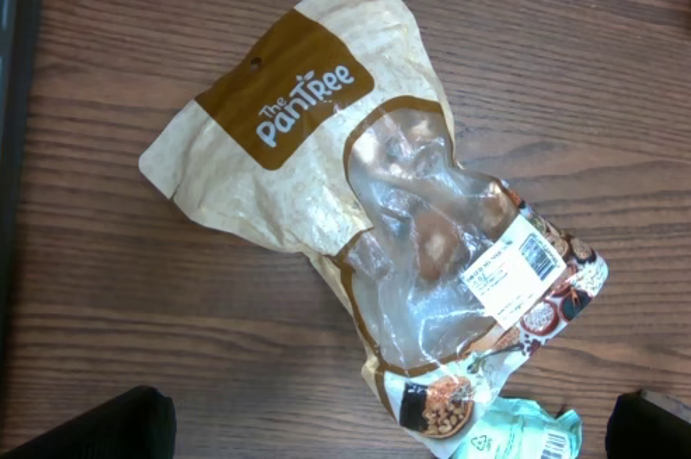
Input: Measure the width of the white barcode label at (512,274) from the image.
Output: Side to side, the width of the white barcode label at (512,274) is about 4.7 cm.
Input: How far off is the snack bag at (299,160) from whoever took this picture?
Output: The snack bag at (299,160) sits 19.9 cm from the camera.
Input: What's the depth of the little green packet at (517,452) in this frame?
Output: From where the picture was taken, the little green packet at (517,452) is about 25.8 cm away.
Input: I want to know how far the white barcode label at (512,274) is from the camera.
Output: The picture puts the white barcode label at (512,274) at a depth of 23.3 cm.
